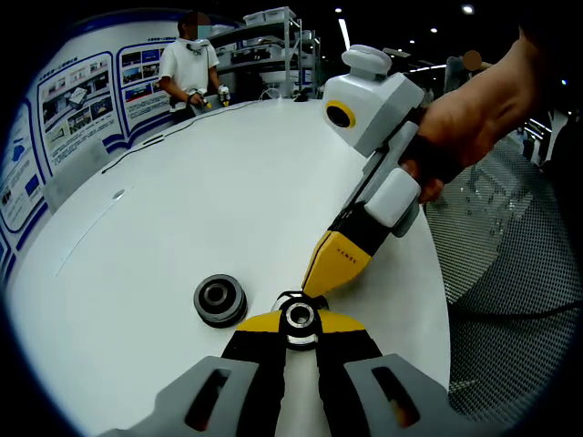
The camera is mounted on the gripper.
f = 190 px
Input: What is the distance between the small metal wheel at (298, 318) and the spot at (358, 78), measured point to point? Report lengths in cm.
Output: ~18.5 cm.
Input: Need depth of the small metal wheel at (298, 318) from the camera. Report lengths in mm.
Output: ~127 mm.
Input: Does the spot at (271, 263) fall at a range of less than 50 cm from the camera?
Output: Yep.
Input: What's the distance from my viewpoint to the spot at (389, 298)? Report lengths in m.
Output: ~0.147 m.
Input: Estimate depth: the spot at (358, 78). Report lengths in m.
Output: ~0.111 m.
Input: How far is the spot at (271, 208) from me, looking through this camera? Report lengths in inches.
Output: ~9.7 in.
